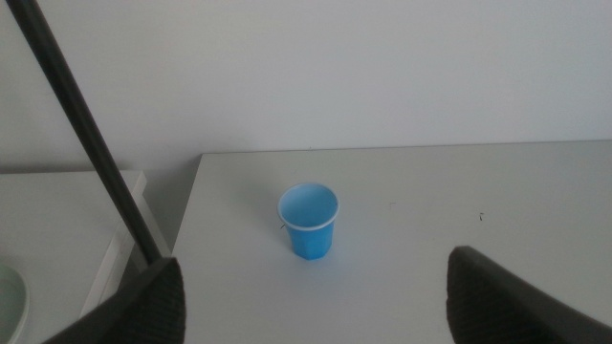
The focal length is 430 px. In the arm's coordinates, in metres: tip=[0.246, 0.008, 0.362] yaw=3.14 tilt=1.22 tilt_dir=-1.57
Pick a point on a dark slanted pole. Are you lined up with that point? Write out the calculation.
Dark slanted pole: pixel (86, 134)
Going straight down, the gripper lands: below the image
Gap right in the image ~ -0.214 m
Gap up in the image ~ 0.268 m
Image right, in the arm's axes = (cos(yaw), sin(yaw)) = (cos(3.14), sin(3.14)) = (-1.000, 0.002)
Image up, in the arm's axes = (-sin(yaw), cos(yaw)) = (-0.002, -1.000)
Move = gap right * image right + gap up * image up = -0.214 * (-1.000, 0.002) + 0.268 * (-0.002, -1.000) = (0.213, -0.268) m
Goal = tip + move = (0.246, 0.008) + (0.213, -0.268) = (0.459, -0.260) m
Length of the move = sqrt(0.213**2 + (-0.268)**2) = 0.342 m
Lined up (within 0.02 m)? 0.342 >= 0.02, so no
